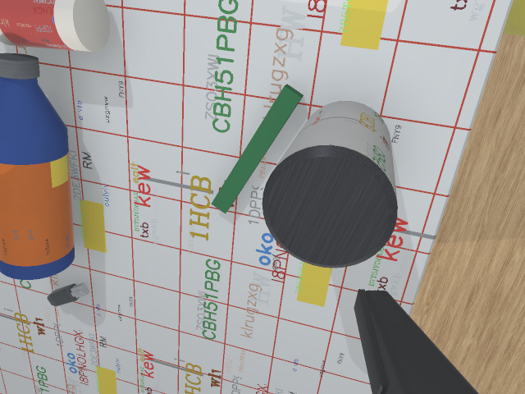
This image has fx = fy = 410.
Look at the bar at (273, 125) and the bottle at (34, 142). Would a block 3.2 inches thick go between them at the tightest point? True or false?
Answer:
true
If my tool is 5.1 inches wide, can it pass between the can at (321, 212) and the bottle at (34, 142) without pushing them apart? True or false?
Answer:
true
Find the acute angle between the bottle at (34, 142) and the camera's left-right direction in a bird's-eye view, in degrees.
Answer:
around 81 degrees
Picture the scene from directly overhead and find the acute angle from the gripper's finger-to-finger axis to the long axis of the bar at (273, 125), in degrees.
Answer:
around 60 degrees
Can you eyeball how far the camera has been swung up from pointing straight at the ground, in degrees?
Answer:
around 28 degrees
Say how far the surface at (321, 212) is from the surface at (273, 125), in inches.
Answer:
around 4.8 inches
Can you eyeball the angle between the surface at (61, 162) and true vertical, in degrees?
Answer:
around 3 degrees
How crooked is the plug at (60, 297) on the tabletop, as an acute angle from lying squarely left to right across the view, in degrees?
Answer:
around 26 degrees
